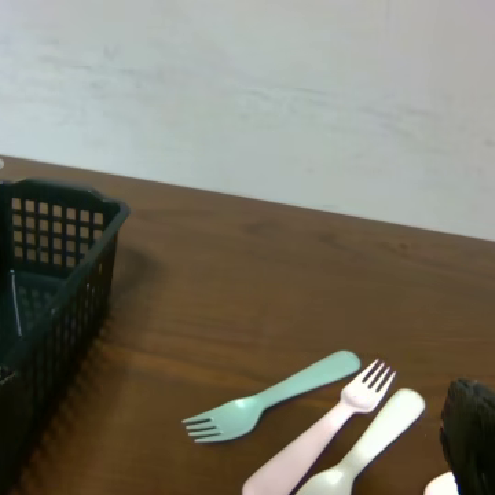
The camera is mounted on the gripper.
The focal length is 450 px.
Question: In gripper-forward terms, how far away is the white spoon at (398, 414) from the tips, in m? Number only.
Answer: 0.172

Question: Sideways and up-down adjustment to point the claw at the pale green utensil at (227, 421), in m?
Answer: left 0.003; down 0.161

Question: How long is a straight line from the fingertips to the white fork at (282, 472), in m? Number only.
Answer: 0.209

